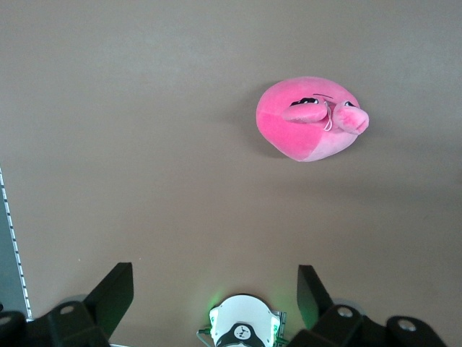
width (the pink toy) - 15.9 centimetres
